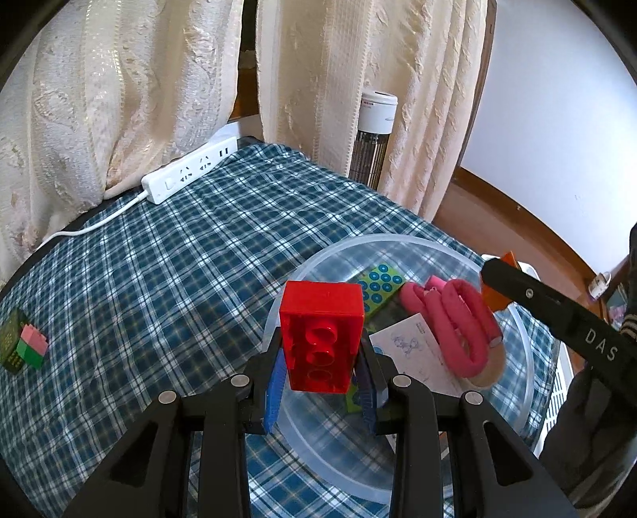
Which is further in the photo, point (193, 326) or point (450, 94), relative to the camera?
point (450, 94)

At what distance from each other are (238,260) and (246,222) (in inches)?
2.49

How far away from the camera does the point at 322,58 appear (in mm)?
343

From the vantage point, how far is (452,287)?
17.8 centimetres

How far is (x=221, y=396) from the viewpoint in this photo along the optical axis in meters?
0.067

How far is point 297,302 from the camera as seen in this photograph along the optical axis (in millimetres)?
94

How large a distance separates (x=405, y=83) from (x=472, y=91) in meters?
0.663

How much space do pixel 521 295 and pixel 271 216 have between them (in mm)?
267

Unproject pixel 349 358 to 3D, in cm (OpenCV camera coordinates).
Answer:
(1.3, 3.9, 10.2)

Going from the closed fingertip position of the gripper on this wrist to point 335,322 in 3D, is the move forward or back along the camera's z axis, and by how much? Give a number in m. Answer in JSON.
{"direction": "back", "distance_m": 0.039}

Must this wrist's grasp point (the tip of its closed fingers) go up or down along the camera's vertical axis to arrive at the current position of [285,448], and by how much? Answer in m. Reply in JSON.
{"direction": "down", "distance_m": 0.086}

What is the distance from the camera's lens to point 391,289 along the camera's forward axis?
0.688ft

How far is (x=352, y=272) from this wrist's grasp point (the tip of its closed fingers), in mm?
117

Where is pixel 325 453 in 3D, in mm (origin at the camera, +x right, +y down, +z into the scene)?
(4, 124, 134)

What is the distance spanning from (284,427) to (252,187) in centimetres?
31.4

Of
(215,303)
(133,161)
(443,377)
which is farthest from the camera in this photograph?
(133,161)

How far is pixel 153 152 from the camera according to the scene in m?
0.287

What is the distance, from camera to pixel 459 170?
2056mm

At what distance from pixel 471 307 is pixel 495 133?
243.0cm

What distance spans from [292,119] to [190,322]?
0.483 meters

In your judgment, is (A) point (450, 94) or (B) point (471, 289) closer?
(B) point (471, 289)

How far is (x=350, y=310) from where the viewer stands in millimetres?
92

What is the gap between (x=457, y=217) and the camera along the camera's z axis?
1.676 m

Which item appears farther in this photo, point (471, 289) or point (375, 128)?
point (375, 128)

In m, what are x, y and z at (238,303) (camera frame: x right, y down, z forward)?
(-0.071, 0.029, 0.207)

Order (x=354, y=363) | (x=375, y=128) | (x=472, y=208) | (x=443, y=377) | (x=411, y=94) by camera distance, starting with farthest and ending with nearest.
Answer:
(x=472, y=208) > (x=411, y=94) > (x=375, y=128) > (x=443, y=377) > (x=354, y=363)

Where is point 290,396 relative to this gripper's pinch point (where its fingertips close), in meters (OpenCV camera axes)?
(-0.021, 0.057, 0.030)
